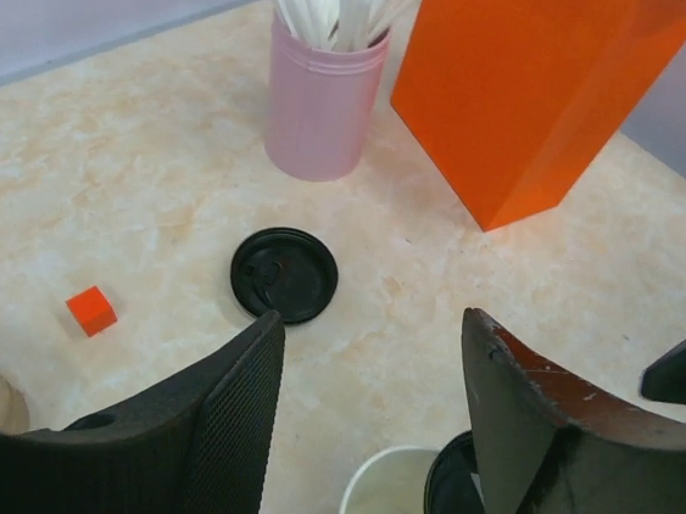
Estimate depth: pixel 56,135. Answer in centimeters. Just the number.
53.5
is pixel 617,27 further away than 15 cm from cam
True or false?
true
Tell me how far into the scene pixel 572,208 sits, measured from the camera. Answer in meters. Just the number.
0.593
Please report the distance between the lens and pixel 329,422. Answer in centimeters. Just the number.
41.9
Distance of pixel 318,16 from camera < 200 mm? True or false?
false
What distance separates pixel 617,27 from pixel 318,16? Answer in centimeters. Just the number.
21.5
